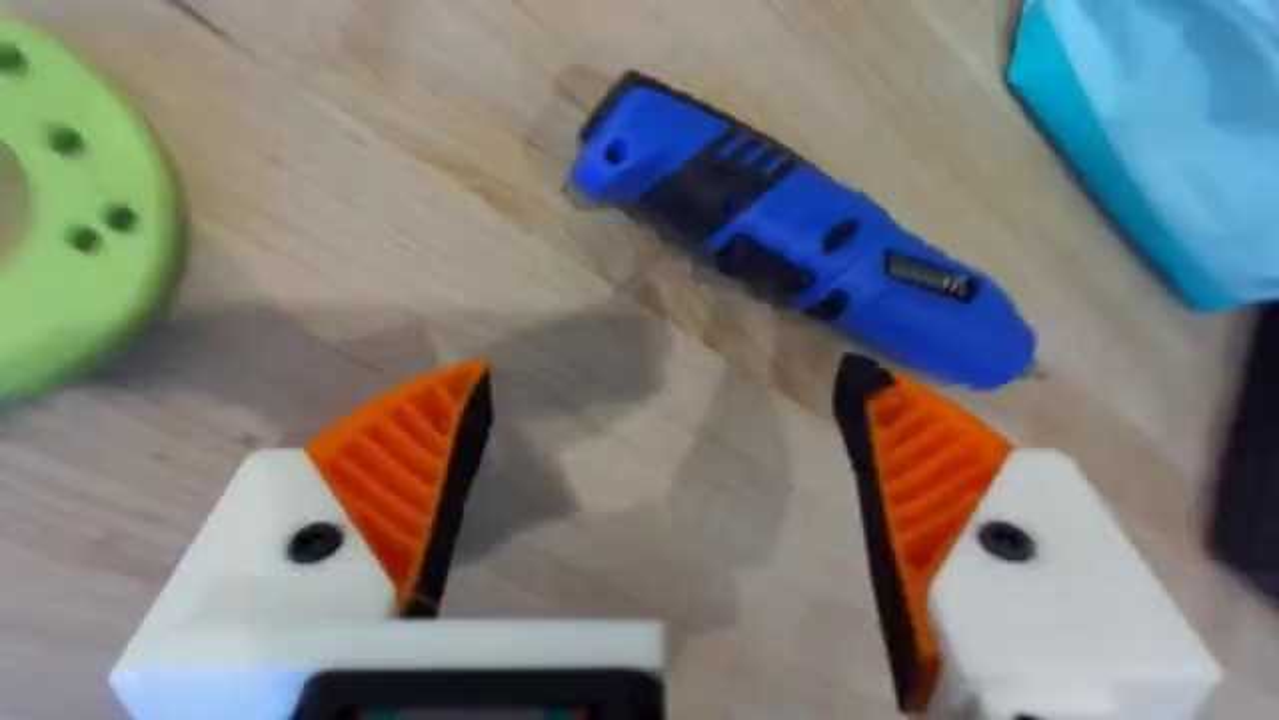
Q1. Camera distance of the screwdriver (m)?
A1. 0.235 meters

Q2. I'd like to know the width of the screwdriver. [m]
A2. 0.045 meters

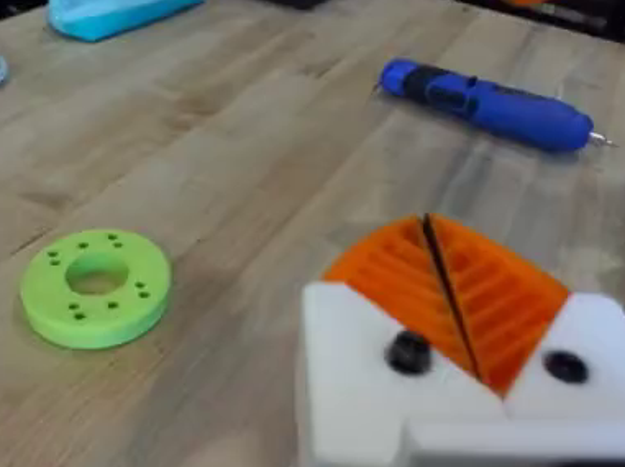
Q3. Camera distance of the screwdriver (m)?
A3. 0.566 meters

